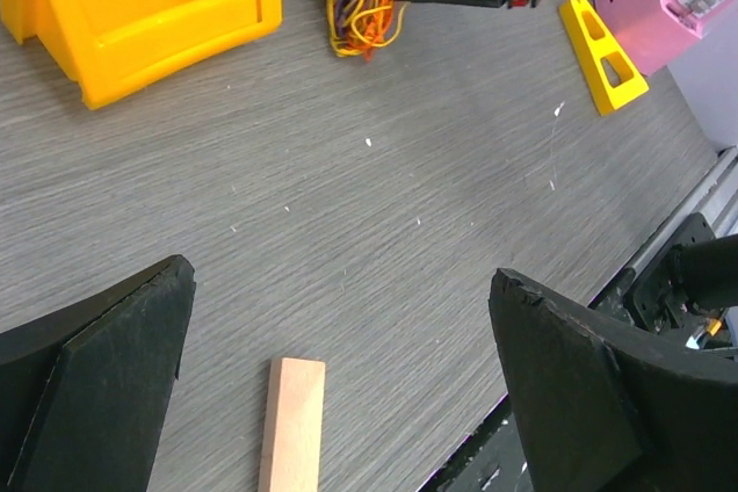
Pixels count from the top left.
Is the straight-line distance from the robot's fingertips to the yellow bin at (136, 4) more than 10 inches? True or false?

false

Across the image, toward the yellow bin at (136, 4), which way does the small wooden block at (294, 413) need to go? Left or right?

left

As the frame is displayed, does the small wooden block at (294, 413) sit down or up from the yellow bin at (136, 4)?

down

